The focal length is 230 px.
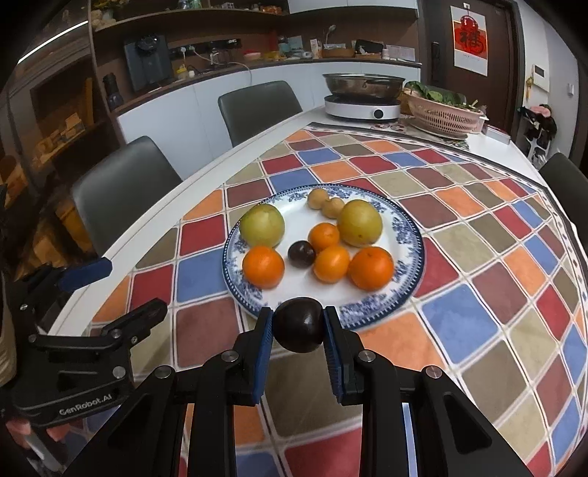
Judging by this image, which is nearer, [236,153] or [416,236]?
[416,236]

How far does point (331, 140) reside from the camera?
0.474 meters

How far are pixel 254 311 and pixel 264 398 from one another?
0.075 meters

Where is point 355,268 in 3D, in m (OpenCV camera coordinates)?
(0.050, 0.014, 0.192)

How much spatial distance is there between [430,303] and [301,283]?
12.7cm

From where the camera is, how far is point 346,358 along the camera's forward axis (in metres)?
0.074

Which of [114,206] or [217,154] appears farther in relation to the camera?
[217,154]

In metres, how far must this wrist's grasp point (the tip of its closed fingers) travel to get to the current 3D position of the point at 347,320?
0.061

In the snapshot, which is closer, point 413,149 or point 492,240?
point 492,240

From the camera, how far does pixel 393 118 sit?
54.2cm

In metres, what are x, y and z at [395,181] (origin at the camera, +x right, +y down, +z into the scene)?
(0.157, -0.115, 0.328)

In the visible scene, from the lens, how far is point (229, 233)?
285mm

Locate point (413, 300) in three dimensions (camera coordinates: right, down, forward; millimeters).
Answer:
(109, 45, 188)

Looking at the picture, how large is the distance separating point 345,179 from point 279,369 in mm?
290

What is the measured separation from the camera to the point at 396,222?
0.810ft

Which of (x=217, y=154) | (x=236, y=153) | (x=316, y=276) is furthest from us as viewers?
(x=217, y=154)

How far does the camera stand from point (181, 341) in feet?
0.612

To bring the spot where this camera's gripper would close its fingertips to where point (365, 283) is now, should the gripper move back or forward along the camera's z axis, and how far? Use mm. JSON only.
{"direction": "forward", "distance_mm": 56}

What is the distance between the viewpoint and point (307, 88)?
1.426m

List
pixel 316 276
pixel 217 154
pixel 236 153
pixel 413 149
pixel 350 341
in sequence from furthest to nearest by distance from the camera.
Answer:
pixel 217 154, pixel 236 153, pixel 413 149, pixel 316 276, pixel 350 341

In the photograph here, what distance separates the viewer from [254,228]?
225 millimetres

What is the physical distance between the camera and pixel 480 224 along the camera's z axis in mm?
243

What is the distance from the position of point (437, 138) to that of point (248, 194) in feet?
1.700

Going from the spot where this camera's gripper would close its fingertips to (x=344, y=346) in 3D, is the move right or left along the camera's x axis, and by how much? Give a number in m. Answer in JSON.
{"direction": "right", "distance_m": 0.017}

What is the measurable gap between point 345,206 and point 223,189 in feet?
0.778

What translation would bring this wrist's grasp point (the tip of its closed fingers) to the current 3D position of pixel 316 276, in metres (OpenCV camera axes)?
(0.017, -0.015, 0.078)

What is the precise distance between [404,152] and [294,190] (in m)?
0.279
